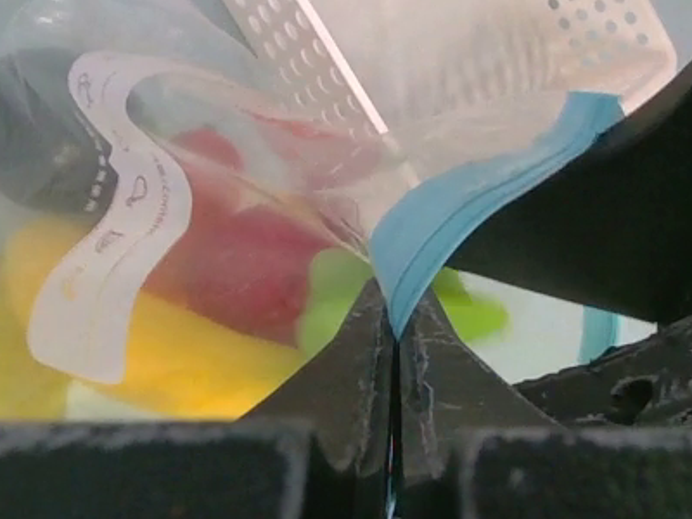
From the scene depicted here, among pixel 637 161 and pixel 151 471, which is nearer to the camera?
pixel 151 471

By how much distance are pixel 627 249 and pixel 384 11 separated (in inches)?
10.67

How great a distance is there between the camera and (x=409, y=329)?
115 millimetres

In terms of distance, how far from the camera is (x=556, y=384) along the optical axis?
0.438 ft

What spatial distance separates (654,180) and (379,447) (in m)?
0.16

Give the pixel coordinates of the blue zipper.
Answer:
[483,196]

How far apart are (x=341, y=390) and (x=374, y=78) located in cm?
35.8

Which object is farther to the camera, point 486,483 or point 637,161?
point 637,161

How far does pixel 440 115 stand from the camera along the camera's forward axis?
0.44m

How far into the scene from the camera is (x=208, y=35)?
38.1 centimetres

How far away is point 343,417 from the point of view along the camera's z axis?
0.08m

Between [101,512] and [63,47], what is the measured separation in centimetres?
35.6

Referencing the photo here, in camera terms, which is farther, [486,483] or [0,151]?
[0,151]

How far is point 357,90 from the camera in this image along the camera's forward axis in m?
0.33

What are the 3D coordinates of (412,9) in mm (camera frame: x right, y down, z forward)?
(41, -152, 442)

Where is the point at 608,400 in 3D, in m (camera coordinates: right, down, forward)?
(0.044, 0.024, 0.124)

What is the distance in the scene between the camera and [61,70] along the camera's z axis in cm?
34.4

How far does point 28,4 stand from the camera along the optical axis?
0.35m
